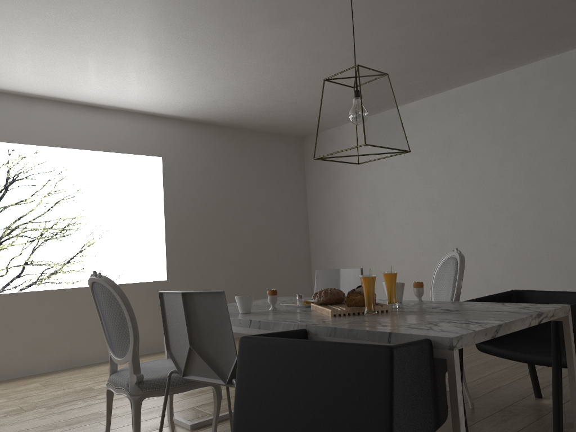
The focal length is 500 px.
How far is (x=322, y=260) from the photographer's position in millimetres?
6199

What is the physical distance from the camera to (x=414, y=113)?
5.19m

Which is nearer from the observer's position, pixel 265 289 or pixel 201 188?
pixel 201 188

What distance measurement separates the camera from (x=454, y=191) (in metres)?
4.84

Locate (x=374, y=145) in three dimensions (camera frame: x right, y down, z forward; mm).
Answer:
(352, -285, 2032)

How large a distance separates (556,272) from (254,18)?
3.13 m

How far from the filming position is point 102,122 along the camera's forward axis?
4758 millimetres

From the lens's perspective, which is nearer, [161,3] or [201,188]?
[161,3]

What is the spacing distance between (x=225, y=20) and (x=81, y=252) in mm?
2862

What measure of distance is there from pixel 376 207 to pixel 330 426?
434cm

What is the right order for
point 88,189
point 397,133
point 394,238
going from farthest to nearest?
point 394,238
point 88,189
point 397,133

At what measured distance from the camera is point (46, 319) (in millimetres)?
4263

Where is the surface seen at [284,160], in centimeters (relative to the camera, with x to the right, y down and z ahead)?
(-4, -70, 623)

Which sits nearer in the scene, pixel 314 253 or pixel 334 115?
pixel 334 115

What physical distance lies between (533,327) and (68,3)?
3.11m

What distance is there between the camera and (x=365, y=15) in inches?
128

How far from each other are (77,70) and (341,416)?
11.4 ft

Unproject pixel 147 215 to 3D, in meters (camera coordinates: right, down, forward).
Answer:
(-1.52, 0.00, 5.40)

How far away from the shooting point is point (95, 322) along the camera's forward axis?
14.8 feet

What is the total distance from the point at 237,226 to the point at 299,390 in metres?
4.27

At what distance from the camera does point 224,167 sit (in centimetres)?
562

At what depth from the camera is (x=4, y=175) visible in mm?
4532

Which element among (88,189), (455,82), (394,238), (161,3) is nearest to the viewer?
(161,3)
